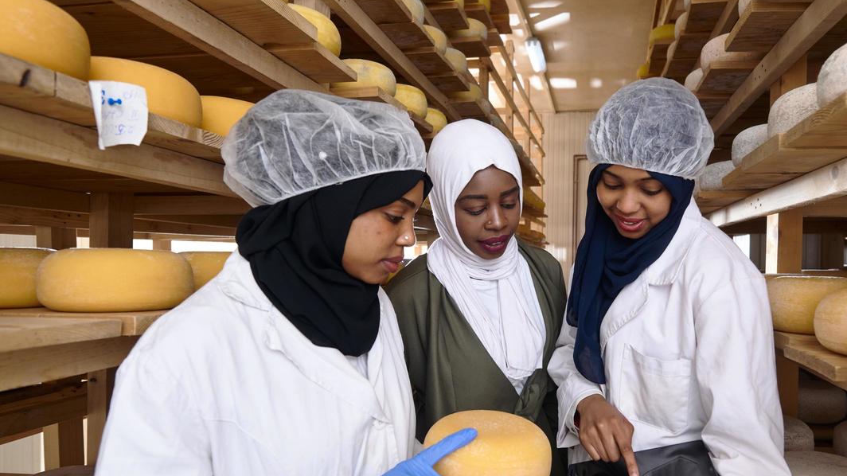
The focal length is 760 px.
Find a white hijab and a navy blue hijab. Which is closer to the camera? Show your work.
White hijab: pixel (472, 270), depth ≈ 158.3 cm
Navy blue hijab: pixel (612, 266), depth ≈ 143.6 cm
Comparison: 143.6 < 158.3
Closer to the camera: navy blue hijab
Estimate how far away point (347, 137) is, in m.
1.097
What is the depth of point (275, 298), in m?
1.067
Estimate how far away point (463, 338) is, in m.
1.523
